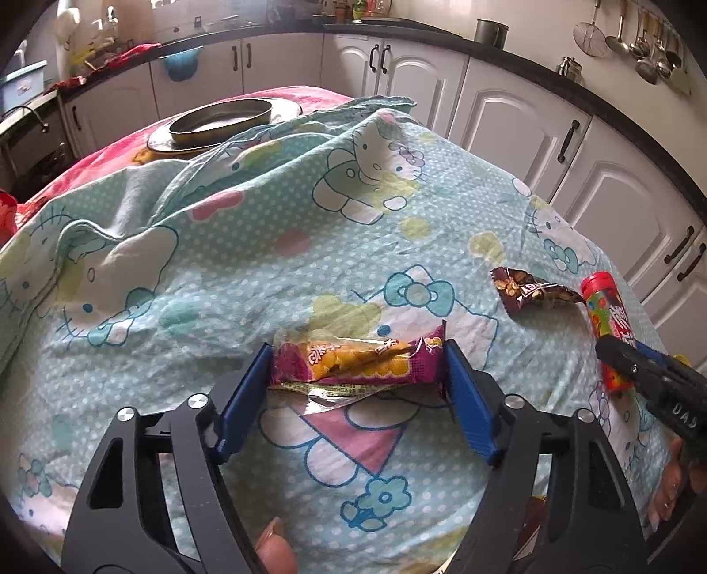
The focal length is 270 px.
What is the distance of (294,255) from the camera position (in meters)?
0.151

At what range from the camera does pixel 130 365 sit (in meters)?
0.091

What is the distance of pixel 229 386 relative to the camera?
0.265ft

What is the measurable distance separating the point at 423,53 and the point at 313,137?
82.6cm

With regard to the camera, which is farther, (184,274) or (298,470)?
(184,274)

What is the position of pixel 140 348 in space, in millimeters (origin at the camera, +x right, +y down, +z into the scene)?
(-101, 32, 97)

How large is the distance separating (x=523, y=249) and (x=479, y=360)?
11.2 cm

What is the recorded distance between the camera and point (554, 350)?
131mm

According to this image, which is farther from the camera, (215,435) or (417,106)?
(417,106)

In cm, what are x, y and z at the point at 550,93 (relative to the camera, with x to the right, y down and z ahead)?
(49.3, -47.0, 41.9)

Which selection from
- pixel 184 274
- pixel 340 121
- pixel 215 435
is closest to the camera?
pixel 215 435

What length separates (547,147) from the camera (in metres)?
0.513

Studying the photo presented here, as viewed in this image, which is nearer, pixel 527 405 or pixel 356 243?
pixel 527 405

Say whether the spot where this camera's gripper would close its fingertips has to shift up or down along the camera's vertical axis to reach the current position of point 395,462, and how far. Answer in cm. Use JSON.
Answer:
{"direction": "down", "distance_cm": 3.8}

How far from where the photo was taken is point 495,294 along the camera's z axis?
151 mm

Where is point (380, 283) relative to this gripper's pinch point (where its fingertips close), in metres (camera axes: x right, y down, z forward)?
(0.015, -0.034, 0.016)

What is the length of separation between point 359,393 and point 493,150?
2.680 feet

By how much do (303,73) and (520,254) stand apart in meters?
1.383

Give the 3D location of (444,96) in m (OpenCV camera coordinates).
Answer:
(0.294, -0.598, 0.698)

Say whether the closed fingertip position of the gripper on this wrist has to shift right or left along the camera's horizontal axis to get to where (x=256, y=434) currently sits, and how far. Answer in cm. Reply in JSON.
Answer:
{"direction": "left", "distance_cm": 3.8}

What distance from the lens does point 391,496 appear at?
0.266 feet

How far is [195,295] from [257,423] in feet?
0.230

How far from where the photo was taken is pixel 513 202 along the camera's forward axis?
22.1cm

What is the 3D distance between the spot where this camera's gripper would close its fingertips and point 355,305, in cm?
2.3

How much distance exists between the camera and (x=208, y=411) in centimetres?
6.8

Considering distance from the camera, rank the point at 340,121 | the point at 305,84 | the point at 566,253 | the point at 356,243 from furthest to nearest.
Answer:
1. the point at 305,84
2. the point at 340,121
3. the point at 566,253
4. the point at 356,243

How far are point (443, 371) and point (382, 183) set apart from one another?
0.153 meters
